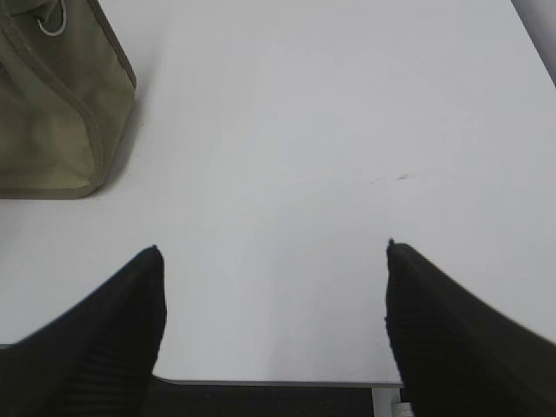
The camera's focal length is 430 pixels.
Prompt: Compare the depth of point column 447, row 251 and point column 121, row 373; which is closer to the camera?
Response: Point column 121, row 373.

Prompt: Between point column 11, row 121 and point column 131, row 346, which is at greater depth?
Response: Point column 11, row 121.

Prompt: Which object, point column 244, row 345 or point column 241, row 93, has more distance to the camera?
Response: Point column 241, row 93.

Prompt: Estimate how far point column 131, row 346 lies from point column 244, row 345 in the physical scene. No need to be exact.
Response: Around 9 in.

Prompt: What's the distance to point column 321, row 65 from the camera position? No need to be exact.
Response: Around 18 in.

